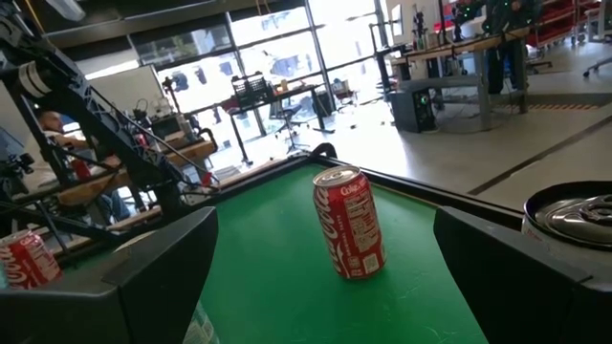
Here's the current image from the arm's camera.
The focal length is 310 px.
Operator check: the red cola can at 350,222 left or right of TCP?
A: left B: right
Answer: B
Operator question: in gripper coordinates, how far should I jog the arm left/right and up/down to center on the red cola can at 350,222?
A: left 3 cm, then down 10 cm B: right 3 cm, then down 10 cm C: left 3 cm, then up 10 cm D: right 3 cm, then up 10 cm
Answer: B
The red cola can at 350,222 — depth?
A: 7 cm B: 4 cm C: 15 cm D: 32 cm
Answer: D
